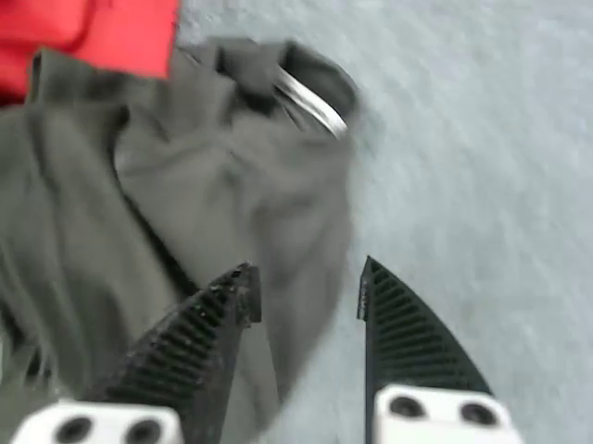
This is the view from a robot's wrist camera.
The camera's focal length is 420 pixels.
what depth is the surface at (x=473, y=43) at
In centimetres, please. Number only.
22.6

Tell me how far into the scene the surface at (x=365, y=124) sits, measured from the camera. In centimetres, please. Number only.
22.9

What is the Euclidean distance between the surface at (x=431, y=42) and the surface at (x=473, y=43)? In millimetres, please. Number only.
24

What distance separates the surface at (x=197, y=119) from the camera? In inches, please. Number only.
8.7

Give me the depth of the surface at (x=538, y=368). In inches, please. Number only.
10.0

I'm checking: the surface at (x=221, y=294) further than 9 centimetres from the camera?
yes

